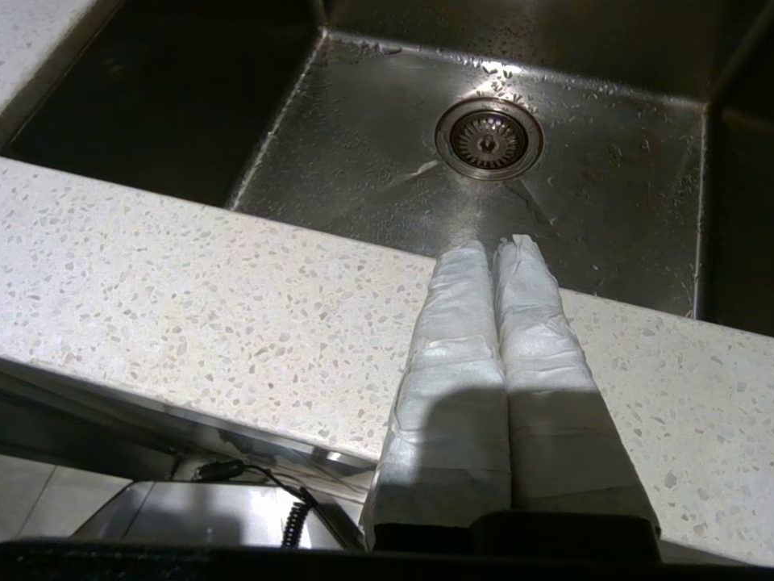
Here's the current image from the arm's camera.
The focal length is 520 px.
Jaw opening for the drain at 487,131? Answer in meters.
0.117 metres
